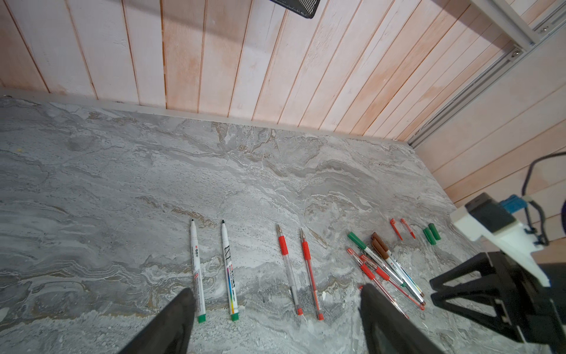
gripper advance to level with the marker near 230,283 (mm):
130
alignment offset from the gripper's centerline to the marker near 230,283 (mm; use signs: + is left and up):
(62, -155)
